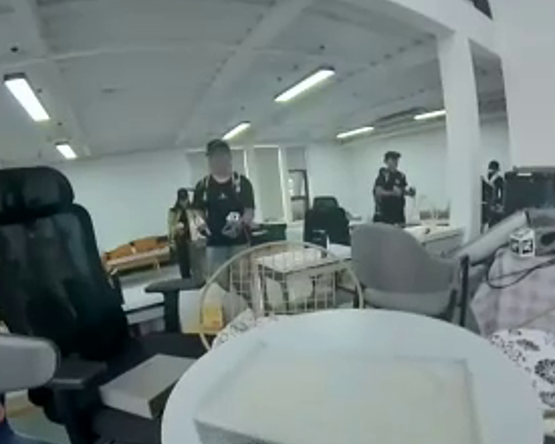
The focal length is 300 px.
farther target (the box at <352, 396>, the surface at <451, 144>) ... The surface at <451, 144>
